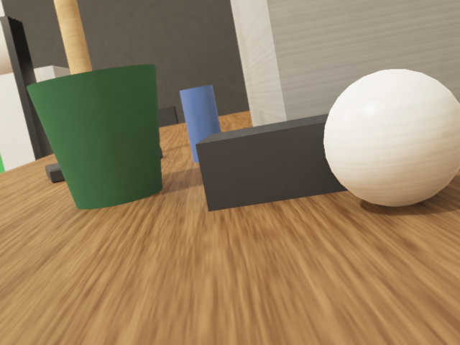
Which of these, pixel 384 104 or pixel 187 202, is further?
pixel 187 202

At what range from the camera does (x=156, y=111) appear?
346 mm

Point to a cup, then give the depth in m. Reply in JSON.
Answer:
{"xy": [103, 133], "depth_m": 0.315}

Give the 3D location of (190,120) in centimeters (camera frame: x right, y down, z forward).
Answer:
(-3.7, -4.9, 46.4)

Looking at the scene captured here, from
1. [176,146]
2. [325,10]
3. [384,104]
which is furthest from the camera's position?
[176,146]

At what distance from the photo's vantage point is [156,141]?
346 mm

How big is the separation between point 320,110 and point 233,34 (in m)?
3.319

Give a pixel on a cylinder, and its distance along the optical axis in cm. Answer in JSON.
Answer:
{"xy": [200, 115], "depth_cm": 46.0}

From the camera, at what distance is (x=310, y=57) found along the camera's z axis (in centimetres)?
29.8

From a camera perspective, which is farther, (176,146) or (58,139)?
(176,146)

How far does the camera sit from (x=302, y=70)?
299 millimetres

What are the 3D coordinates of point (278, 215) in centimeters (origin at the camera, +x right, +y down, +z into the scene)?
(2.3, 2.0, 22.9)

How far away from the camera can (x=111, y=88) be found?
0.310 metres

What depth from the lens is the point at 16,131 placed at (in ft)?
9.488

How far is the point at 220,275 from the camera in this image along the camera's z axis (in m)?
0.166

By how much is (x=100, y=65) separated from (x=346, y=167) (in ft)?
14.413

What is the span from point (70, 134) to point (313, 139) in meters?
0.160

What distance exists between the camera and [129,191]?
330 mm
